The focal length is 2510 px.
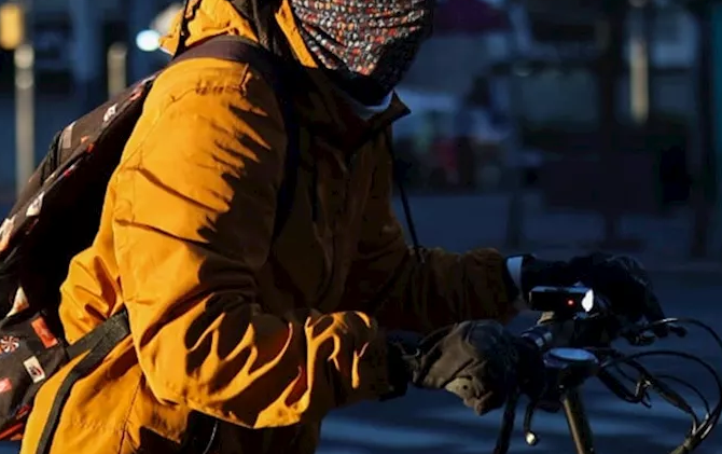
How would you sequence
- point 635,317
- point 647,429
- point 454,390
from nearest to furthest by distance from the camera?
point 454,390 → point 635,317 → point 647,429

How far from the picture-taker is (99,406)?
301 cm

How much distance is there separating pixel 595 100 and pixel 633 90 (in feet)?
37.9

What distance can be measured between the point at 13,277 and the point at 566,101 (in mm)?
54258

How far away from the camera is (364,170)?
3275mm

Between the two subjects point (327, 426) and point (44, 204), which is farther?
point (327, 426)

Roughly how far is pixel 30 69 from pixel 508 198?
817 centimetres

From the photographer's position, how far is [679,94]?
66.3 metres

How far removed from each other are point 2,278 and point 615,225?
70.8 feet

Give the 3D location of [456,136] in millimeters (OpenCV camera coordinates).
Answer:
(1688, -1602, 44357)

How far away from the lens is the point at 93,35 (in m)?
43.3

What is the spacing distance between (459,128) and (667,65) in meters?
21.4

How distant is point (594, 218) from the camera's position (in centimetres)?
3084

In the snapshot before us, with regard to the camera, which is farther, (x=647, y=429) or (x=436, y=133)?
(x=436, y=133)

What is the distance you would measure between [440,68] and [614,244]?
1233cm

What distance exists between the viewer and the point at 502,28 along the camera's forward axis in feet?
105

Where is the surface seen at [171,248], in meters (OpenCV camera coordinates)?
(-0.21, 0.02, 2.86)

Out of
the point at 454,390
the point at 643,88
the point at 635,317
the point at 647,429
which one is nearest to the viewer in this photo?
the point at 454,390

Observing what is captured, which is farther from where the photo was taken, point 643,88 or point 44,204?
point 643,88

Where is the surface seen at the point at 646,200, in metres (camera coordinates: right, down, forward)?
(3.52, -0.33, 30.91)

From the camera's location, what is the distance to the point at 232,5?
315cm

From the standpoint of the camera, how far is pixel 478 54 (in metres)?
36.6

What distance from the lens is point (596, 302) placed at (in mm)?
3206
